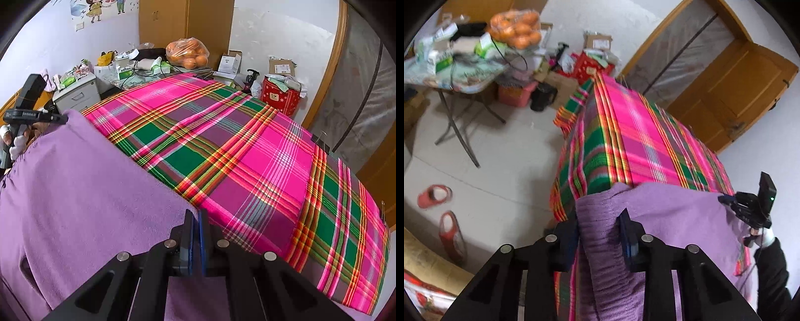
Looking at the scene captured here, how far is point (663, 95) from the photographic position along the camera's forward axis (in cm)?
168.2

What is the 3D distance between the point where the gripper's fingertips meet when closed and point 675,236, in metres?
0.086

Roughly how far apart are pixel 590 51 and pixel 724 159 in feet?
4.864

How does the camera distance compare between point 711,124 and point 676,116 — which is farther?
point 676,116

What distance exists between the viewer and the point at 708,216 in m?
0.212

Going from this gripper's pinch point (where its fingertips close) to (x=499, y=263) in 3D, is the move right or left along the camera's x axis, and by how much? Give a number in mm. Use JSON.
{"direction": "left", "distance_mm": 49}

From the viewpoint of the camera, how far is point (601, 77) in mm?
316

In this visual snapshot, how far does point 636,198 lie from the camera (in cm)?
13.4

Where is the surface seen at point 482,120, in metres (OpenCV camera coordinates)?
(-0.847, -0.353, 0.805)

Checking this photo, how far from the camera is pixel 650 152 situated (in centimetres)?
22.6

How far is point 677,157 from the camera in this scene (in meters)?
0.282

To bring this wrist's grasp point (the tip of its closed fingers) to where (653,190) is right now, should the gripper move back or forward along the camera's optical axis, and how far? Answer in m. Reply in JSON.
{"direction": "forward", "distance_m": 0.022}

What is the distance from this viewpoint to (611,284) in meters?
0.085

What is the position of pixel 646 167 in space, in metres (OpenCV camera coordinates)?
(0.060, -0.003, 0.198)

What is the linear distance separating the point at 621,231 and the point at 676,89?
6.759 ft

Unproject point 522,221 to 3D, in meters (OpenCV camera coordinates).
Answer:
(-0.398, 0.260, 0.672)

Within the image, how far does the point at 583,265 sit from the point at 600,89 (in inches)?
11.51

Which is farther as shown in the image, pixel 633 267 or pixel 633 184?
pixel 633 184

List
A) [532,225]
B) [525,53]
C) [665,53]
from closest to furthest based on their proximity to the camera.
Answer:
[525,53] < [532,225] < [665,53]

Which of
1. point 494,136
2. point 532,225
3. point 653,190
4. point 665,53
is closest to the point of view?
point 653,190

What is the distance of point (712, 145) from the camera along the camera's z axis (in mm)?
1009

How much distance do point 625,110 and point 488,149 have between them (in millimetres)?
887

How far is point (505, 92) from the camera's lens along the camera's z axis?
0.902 m

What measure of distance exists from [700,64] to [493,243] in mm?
2479

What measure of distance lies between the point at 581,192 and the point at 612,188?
56 mm

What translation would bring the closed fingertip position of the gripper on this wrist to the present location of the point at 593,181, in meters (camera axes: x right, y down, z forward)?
(-0.008, -0.023, 0.022)

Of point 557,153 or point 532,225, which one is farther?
point 557,153
